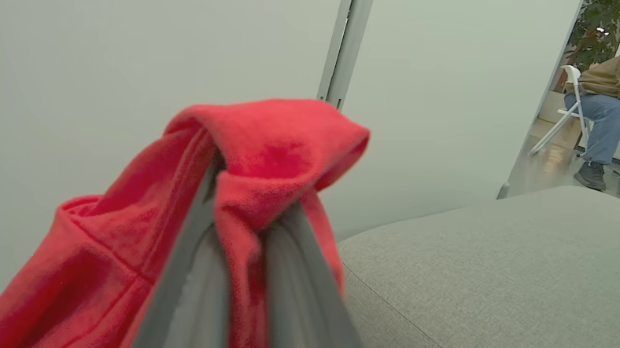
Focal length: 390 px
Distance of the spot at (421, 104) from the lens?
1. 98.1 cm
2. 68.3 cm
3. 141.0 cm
1
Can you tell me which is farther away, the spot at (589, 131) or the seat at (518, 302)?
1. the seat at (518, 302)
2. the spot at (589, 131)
2
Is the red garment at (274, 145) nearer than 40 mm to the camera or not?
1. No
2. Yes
1
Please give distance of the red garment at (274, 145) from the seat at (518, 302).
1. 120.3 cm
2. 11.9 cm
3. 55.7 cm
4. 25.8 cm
3
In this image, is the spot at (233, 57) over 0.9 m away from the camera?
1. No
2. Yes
1
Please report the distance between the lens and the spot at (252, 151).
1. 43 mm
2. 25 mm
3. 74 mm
3
